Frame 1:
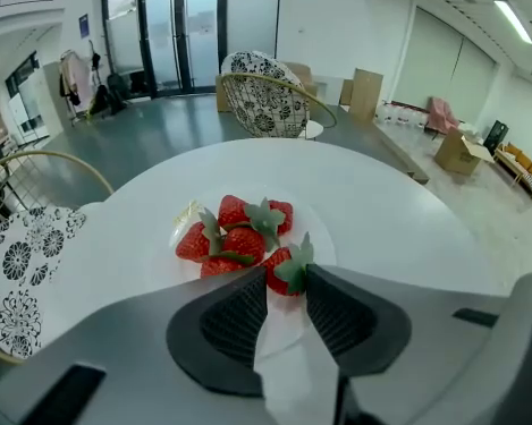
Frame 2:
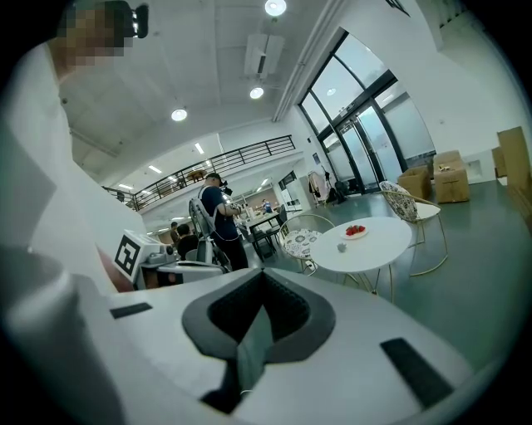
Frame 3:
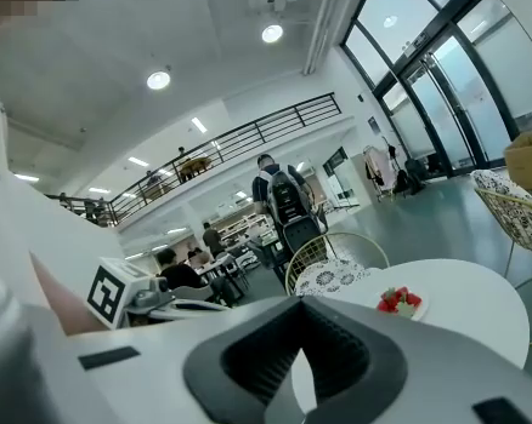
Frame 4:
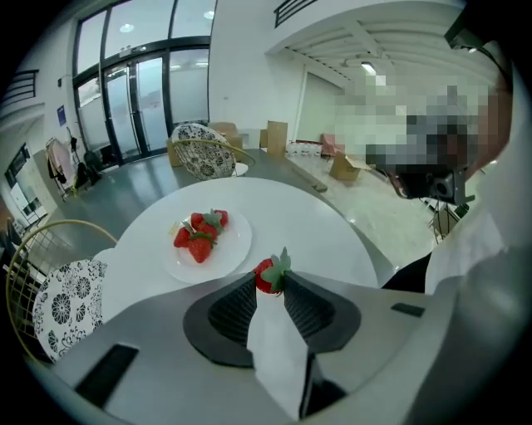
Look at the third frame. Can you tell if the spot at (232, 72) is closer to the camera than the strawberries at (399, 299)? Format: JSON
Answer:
{"estimate": false}
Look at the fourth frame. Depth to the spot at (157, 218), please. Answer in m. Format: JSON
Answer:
{"estimate_m": 0.248}
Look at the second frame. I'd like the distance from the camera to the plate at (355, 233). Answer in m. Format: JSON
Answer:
{"estimate_m": 0.539}
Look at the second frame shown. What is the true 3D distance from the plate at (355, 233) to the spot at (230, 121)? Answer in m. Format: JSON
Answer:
{"estimate_m": 5.605}
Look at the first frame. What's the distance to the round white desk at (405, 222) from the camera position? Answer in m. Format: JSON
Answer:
{"estimate_m": 0.171}
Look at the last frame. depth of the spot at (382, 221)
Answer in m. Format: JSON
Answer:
{"estimate_m": 1.981}
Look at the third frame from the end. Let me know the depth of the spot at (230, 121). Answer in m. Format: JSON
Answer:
{"estimate_m": 4.330}
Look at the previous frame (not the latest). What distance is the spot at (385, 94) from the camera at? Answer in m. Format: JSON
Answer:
{"estimate_m": 3.197}
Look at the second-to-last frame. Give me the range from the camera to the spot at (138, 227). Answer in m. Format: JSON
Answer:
{"estimate_m": 4.969}
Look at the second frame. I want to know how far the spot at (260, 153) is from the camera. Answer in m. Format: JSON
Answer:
{"estimate_m": 4.865}
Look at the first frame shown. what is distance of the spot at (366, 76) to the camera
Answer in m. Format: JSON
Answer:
{"estimate_m": 2.053}
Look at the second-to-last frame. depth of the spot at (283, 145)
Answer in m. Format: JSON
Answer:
{"estimate_m": 4.554}
